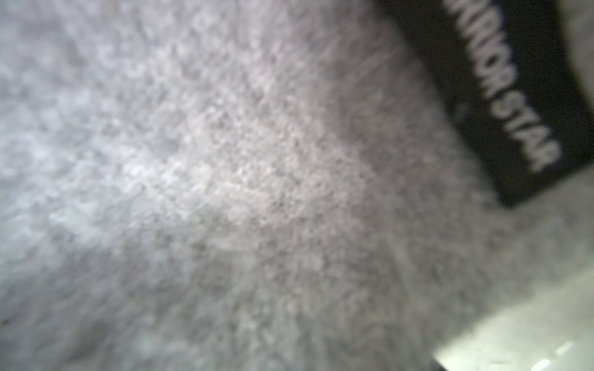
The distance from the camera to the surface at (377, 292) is 9 cm.
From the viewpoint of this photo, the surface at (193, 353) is 6 cm away.
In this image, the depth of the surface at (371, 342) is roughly 8 cm.
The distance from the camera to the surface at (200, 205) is 7 cm.
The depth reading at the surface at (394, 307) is 9 cm.
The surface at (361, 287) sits 9 cm from the camera.
